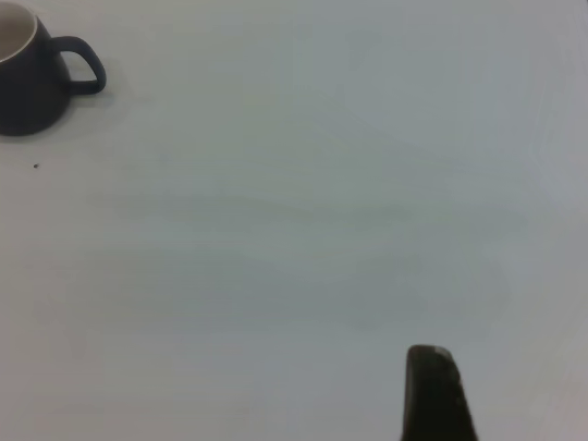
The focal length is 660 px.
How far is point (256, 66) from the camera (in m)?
0.639
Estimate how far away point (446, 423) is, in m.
0.097
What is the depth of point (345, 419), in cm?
46.1
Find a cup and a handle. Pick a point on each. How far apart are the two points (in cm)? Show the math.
Cup: at (21, 88), depth: about 54.6 cm
Handle: at (74, 45), depth: about 56.8 cm
Gap across the image: about 5.5 cm
Depth gap = 56.8 - 54.6 = 2.2 cm
Straight-line distance = sqrt(gap across the image^2 + depth gap^2) = sqrt(5.5^2 + 2.2^2) = 5.9 cm
